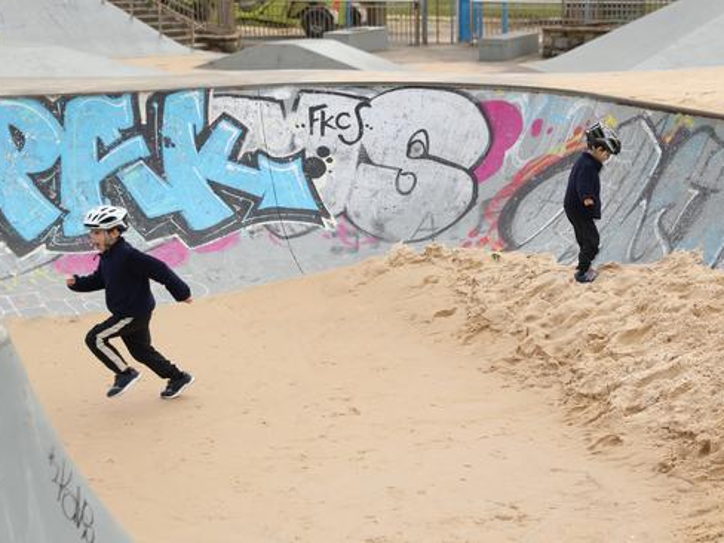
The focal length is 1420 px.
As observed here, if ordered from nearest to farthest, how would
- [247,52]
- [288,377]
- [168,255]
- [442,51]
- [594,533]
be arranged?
[594,533], [288,377], [168,255], [247,52], [442,51]

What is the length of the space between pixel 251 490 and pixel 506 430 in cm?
194

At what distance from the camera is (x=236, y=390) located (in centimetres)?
1137

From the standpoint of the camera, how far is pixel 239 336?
13.0 meters

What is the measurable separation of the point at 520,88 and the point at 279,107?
2688mm

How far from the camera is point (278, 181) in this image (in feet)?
50.8

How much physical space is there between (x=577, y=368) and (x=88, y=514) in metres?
5.19

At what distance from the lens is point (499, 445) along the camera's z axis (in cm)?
968

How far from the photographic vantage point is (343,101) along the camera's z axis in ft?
52.2

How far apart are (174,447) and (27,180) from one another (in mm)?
5325

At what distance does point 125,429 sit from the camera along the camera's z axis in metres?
10.4

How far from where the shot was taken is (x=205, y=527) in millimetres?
8482

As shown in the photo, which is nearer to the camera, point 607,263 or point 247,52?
point 607,263

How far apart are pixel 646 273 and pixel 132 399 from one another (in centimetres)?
427

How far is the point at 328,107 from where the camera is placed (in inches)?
625

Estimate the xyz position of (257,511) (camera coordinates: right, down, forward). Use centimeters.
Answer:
(-64, 147, 875)

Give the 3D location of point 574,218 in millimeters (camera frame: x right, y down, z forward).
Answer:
(1730, -428, 11537)

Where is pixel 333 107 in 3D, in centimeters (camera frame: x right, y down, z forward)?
(-32, -183, 1587)

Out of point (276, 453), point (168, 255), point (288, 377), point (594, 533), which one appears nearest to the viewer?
point (594, 533)

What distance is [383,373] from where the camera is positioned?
11.6m

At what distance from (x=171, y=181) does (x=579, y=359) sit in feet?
19.3

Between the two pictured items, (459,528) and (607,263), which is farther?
(607,263)

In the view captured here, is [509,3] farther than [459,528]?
Yes
